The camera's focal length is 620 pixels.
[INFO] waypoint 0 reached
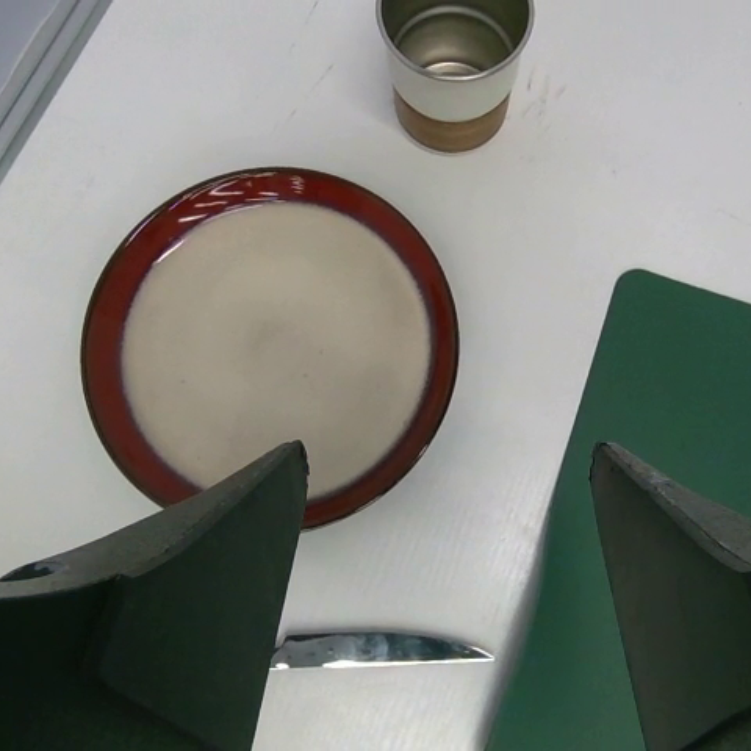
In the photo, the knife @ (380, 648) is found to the left of the gripper.
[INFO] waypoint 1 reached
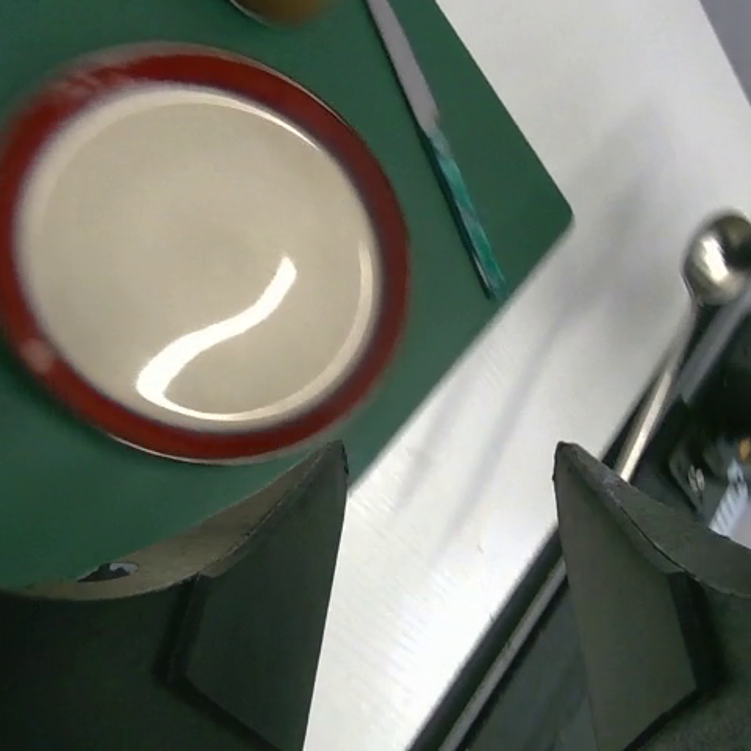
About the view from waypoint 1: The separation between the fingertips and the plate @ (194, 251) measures 21.5 centimeters.
